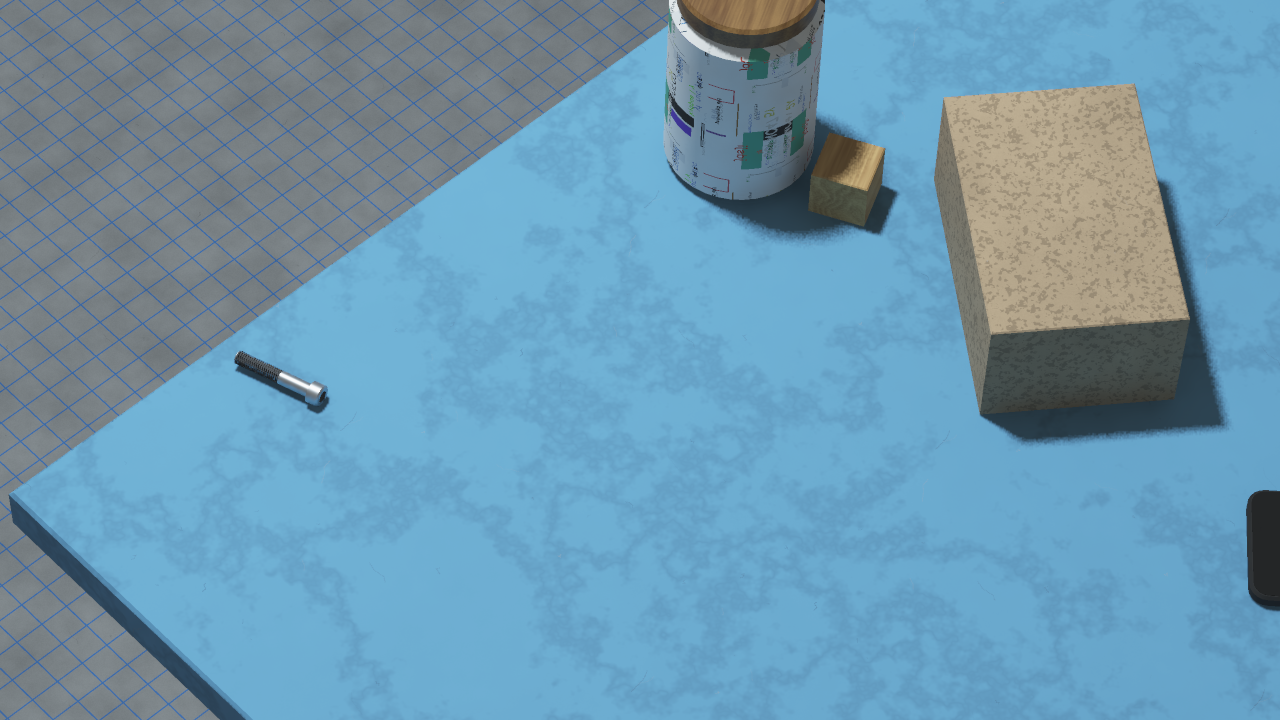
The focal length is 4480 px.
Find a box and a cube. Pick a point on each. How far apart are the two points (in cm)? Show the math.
Box: at (1059, 249), depth ≈ 237.3 cm
Cube: at (846, 179), depth ≈ 245.0 cm
Difference in the image plane ≈ 11.7 cm
Depth difference = 245.0 - 237.3 = 7.7 cm
Distance = sqrt(difference in the image plane^2 + depth difference^2) = sqrt(11.7^2 + 7.7^2) = 14.0 cm
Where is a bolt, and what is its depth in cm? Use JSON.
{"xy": [283, 378], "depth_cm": 238.9}
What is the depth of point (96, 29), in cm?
375.4
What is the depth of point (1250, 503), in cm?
235.6
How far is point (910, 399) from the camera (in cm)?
240.2
